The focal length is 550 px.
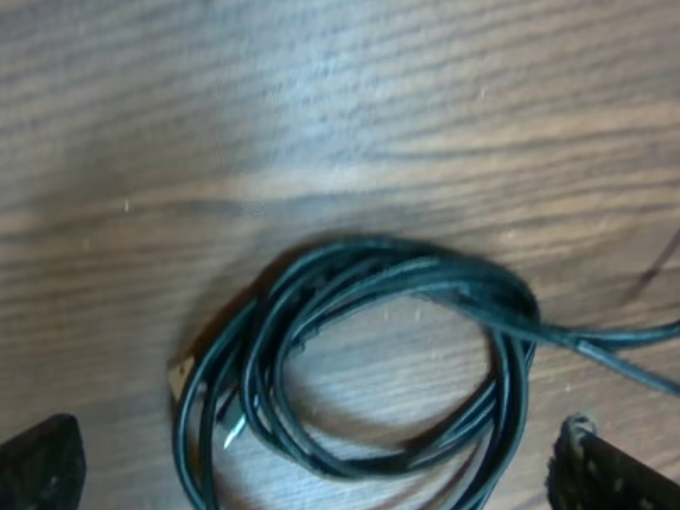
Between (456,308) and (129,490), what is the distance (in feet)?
0.481

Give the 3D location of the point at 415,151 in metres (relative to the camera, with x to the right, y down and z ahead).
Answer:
(0.028, -0.039, 0.206)

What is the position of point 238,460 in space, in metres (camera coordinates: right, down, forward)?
(-0.041, 0.082, 0.218)

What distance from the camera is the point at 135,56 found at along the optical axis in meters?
0.180

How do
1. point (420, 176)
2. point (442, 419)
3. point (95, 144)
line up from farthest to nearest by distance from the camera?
point (442, 419) > point (420, 176) > point (95, 144)

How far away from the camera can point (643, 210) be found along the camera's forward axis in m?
0.230

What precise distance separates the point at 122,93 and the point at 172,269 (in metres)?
0.063

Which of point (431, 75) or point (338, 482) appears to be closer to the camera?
point (431, 75)

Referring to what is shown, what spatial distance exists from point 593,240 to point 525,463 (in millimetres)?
103

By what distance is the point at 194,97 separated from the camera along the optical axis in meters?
0.186

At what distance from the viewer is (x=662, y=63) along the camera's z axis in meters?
0.218

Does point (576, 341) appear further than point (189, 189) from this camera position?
Yes

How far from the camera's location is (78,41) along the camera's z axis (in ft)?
0.576

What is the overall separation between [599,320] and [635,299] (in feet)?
0.059

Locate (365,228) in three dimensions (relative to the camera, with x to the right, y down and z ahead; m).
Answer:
(0.009, -0.010, 0.208)

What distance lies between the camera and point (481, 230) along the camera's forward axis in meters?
0.218

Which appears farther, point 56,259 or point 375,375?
point 375,375

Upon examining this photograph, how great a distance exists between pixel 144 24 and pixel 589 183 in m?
0.177

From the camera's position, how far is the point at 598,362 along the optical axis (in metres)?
0.241

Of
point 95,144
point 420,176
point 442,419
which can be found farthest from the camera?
point 442,419

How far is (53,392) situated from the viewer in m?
0.197

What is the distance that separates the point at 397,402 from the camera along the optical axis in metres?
0.226

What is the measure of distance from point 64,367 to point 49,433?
0.414 feet
